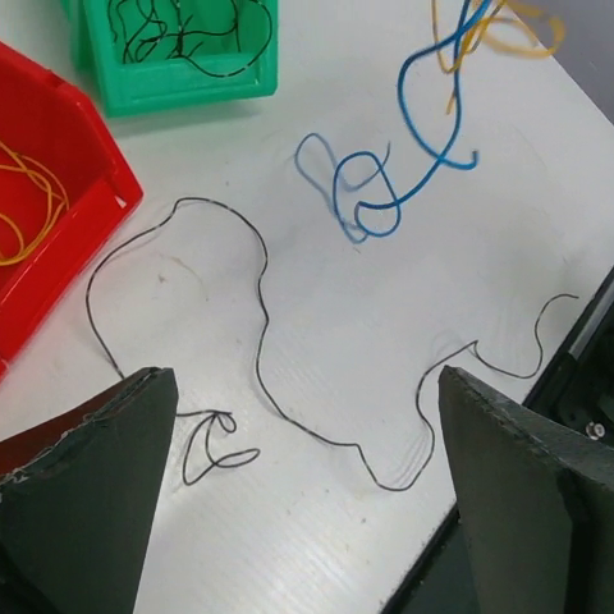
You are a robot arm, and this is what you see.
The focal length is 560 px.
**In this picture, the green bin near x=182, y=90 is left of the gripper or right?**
Pretty sure it's left.

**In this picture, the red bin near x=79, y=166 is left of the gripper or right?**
Pretty sure it's left.

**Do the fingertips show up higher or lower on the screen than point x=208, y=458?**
In the picture, the fingertips appear higher than point x=208, y=458.

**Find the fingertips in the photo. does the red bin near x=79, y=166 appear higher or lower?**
The red bin near x=79, y=166 is higher in the photo.

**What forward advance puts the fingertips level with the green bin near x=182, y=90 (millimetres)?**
About 249 mm.

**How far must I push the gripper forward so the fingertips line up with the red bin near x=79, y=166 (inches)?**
Looks like 6.9 in.

